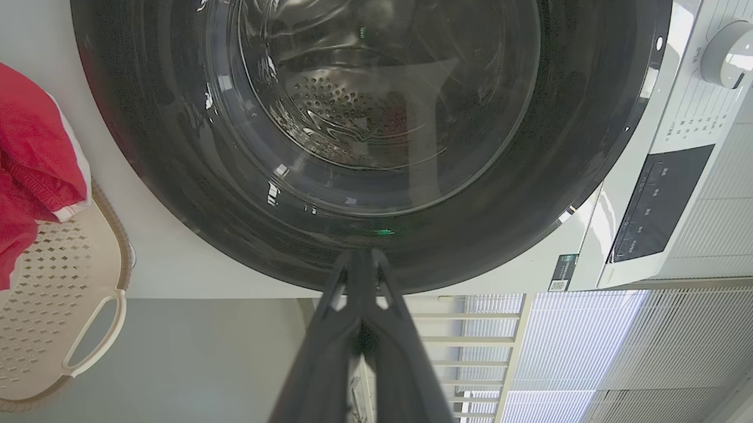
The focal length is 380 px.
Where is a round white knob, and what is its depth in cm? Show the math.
Position in the image: (740, 47)
Edges: (726, 87), (748, 22)
Span in pixels = √((748 - 726)² + (87 - 22)²) = 69 px
True span ≈ 5.5 cm
Depth = focal length · true span / span in pixels = 380 · 5.5 / 69 = 30.3 cm
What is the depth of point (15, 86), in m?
0.290
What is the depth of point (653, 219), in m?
0.434
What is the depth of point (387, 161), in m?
0.406
